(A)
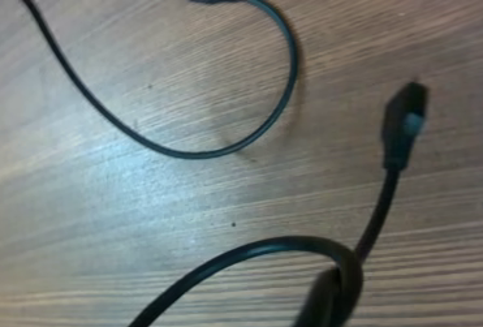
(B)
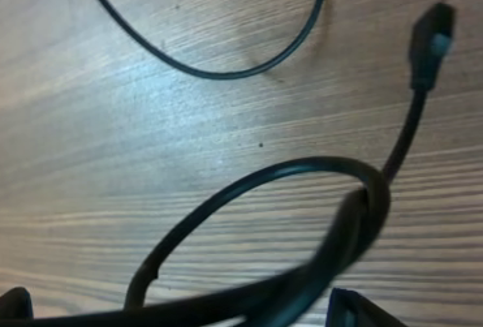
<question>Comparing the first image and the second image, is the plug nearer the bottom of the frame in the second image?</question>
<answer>No.</answer>
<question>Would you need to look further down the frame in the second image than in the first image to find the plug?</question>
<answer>No.</answer>
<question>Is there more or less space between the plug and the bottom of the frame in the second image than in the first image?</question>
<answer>More.</answer>
